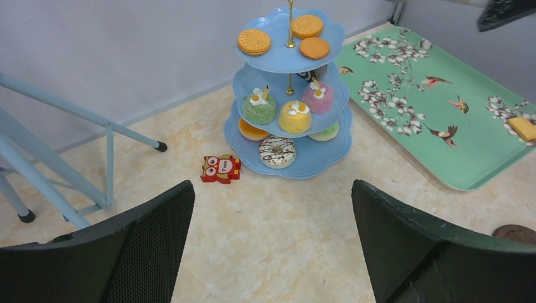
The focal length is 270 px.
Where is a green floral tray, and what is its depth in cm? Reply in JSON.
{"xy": [440, 106], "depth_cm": 59.2}
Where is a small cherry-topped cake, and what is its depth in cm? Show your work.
Location: (318, 91)
Opposite edges: (311, 112), (325, 83)
Size in the image = √((325 - 311)² + (112 - 83)²) = 32 px
Physical size ≈ 5.6 cm
Distance = focal length · physical size / size in the image = 270 · 5.6 / 32 = 47.2 cm
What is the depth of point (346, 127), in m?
0.552
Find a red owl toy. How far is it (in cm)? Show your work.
Location: (220, 166)
Opposite edges: (202, 167), (239, 170)
Size in the image = √((239 - 202)² + (170 - 167)²) = 37 px
Physical size ≈ 6.9 cm
Distance = focal length · physical size / size in the image = 270 · 6.9 / 37 = 50.4 cm
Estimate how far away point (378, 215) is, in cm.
11.0
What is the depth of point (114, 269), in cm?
7.5
